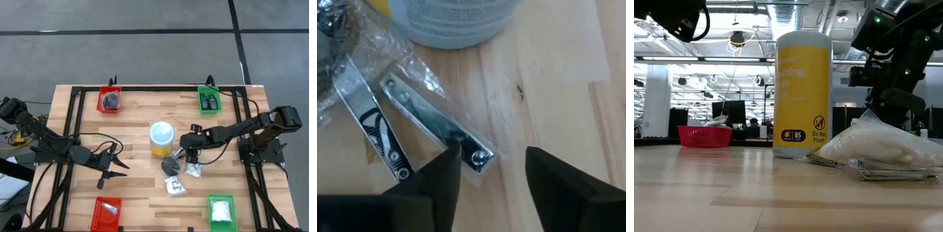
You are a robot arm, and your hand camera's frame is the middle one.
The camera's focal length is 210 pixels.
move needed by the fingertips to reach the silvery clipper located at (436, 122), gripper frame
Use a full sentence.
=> For the jaws to reach the silvery clipper located at (436, 122), they need to travel 34 mm left, 7 mm up and 24 mm forward.
